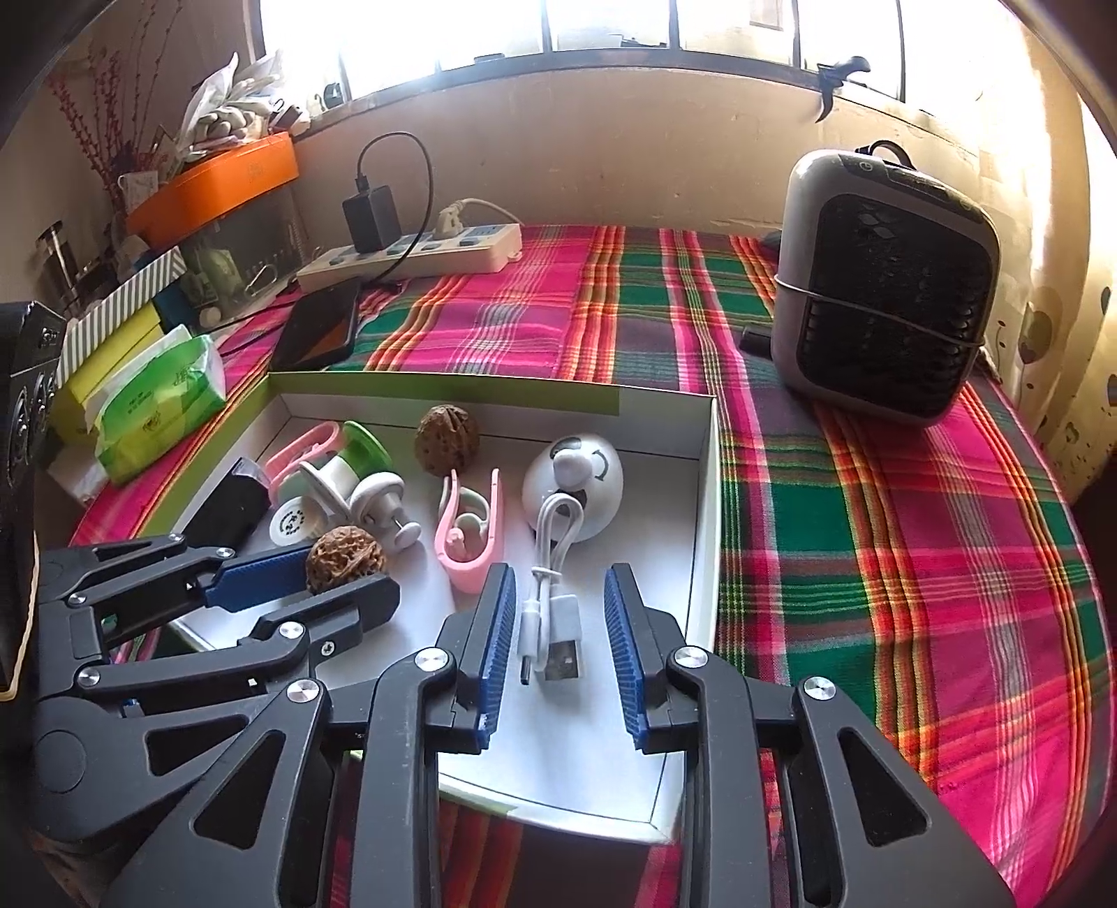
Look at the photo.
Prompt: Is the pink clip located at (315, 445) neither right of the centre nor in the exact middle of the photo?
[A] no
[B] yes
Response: [B] yes

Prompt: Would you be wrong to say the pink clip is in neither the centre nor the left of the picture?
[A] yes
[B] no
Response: [A] yes

